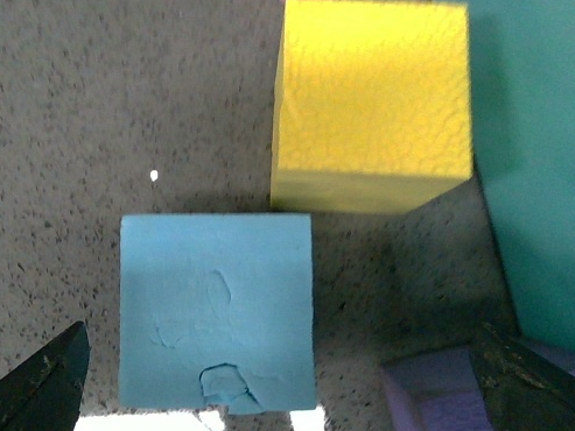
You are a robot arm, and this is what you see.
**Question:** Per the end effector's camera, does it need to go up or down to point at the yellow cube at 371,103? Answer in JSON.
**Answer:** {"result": "up"}

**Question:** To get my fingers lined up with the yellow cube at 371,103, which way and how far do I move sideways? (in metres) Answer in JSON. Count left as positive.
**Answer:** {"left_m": -0.032}

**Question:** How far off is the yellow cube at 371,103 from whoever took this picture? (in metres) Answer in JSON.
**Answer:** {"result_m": 0.135}

